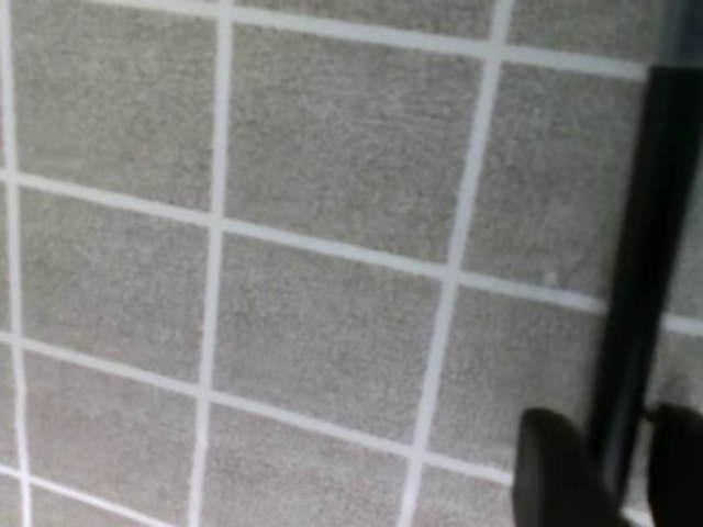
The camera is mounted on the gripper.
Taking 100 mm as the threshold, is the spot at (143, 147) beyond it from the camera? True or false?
True
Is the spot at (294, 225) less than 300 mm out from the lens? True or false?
True
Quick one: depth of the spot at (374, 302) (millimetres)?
Somewhere near 147 mm.
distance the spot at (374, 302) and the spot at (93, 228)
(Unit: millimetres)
About 69 mm.
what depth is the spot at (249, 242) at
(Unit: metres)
Close to 0.151 m.
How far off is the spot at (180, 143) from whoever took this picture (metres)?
About 0.147 m from the camera.
